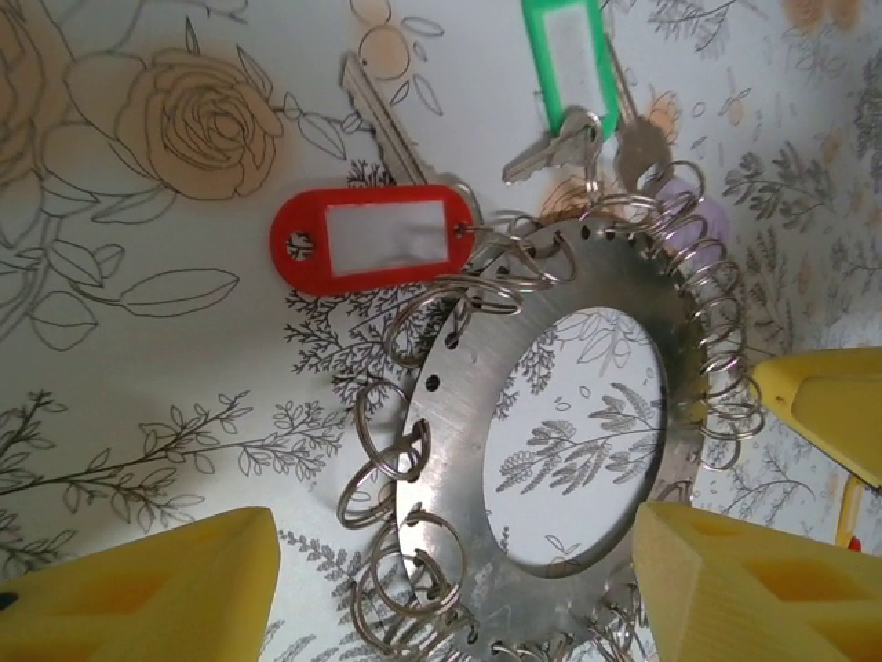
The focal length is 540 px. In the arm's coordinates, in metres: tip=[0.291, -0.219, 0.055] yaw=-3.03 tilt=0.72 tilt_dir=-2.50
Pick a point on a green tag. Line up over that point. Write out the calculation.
Green tag: at (567, 55)
Going straight down, the gripper lands at: (359, 469)
Offset right in the picture ~ 0.065 m
Offset up in the picture ~ 0.103 m
Picture right, in the arm's axes = (cos(yaw), sin(yaw)) = (cos(-3.03), sin(-3.03)) = (-0.994, -0.111)
Picture up, in the arm's axes = (-sin(yaw), cos(yaw)) = (0.111, -0.994)
Move = offset right * picture right + offset up * picture up = 0.065 * (-0.994, -0.111) + 0.103 * (0.111, -0.994) = (-0.053, -0.110) m
Target = tip + move = (0.291, -0.219) + (-0.053, -0.110) = (0.238, -0.329) m
Distance to move = sqrt((-0.053)**2 + (-0.110)**2) = 0.122 m
Lined up before the move (within 0.02 m)? 0.122 >= 0.02, so no
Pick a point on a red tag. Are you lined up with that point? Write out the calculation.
Red tag: at (365, 239)
Going straight down, the gripper lands at: (359, 469)
Offset right in the picture ~ 0.002 m
Offset up in the picture ~ 0.052 m
Picture right, in the arm's axes = (cos(yaw), sin(yaw)) = (cos(-3.03), sin(-3.03)) = (-0.994, -0.111)
Picture up, in the arm's axes = (-sin(yaw), cos(yaw)) = (0.111, -0.994)
Move = offset right * picture right + offset up * picture up = 0.002 * (-0.994, -0.111) + 0.052 * (0.111, -0.994) = (0.004, -0.052) m
Target = tip + move = (0.291, -0.219) + (0.004, -0.052) = (0.295, -0.271) m
Distance to move = sqrt(0.004**2 + (-0.052)**2) = 0.052 m
Lined up (within 0.02 m)? 0.052 >= 0.02, so no
